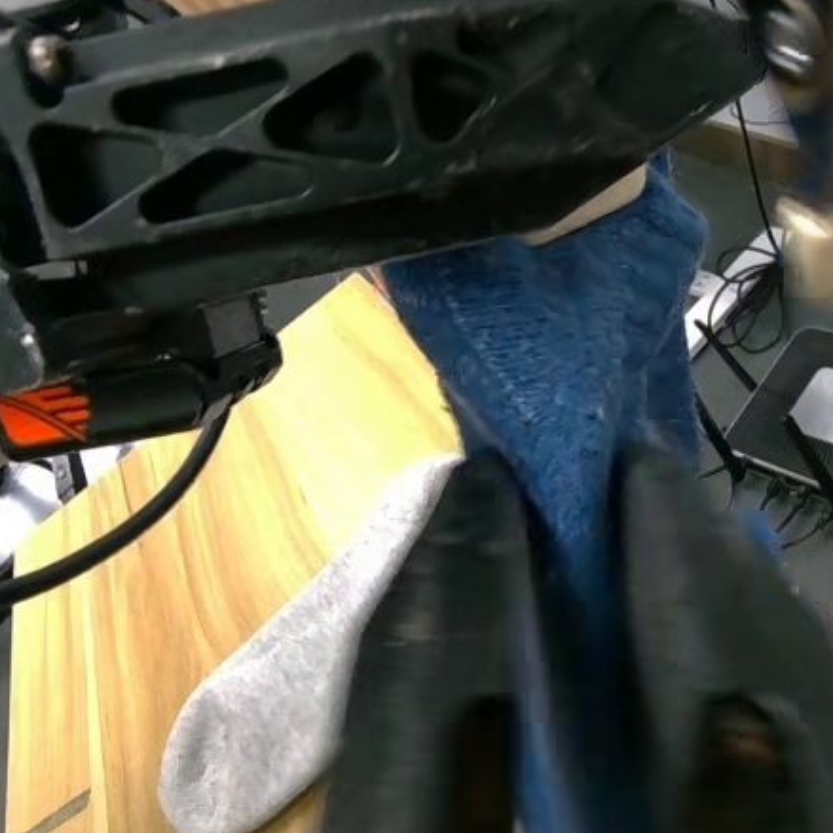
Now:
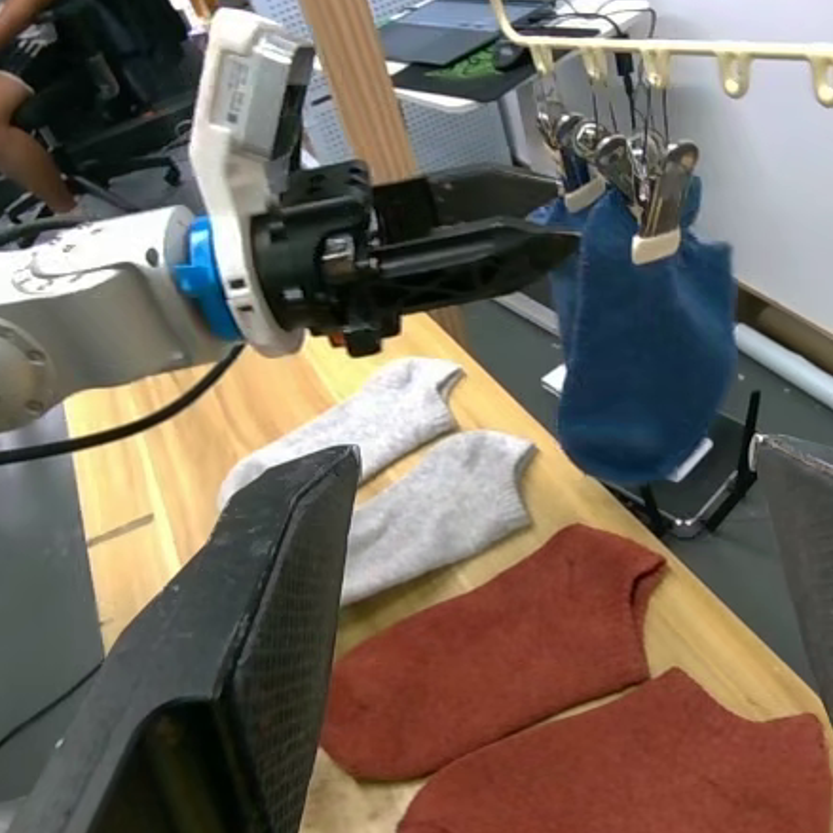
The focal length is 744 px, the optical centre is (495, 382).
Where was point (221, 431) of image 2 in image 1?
[183, 615]
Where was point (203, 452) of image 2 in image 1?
[160, 660]
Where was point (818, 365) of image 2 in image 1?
out of view
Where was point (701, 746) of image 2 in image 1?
out of view
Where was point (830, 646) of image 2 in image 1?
on the gripper
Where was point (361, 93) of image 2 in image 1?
hidden
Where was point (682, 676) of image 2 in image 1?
out of view
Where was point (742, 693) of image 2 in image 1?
out of view
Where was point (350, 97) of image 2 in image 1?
hidden
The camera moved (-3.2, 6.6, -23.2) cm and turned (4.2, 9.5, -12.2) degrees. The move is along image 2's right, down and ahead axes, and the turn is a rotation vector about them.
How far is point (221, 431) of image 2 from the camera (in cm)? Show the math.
Match in image 1: (183, 615)
Lens distortion: small
Without the rotation = (183, 615) rotated by (-4.2, -9.5, 12.2) degrees = (-40, 607)
Shift in x = -40 − 221 = -261 px
Pixels from centre = -40 − 495 = -535 px
Depth = (focal length × move right − pixels from centre × move ahead) / shift = (744 × (-3.2) − (-535) × (-23.2)) / (-261) = (-2380.8 − 12412) / (-261) = -14792.8 / (-261) = 56.7 cm
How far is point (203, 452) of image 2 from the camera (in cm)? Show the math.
Match in image 1: (160, 660)
Lens distortion: small
Without the rotation = (160, 660) rotated by (-4.2, -9.5, 12.2) degrees = (-81, 654)
Shift in x = -81 − 203 = -284 px
Pixels from centre = -81 − 495 = -576 px
Depth = (focal length × move right − pixels from centre × move ahead) / shift = (744 × (-3.2) − (-576) × (-23.2)) / (-284) = (-2380.8 − 13363.2) / (-284) = -15744 / (-284) = 55.4 cm
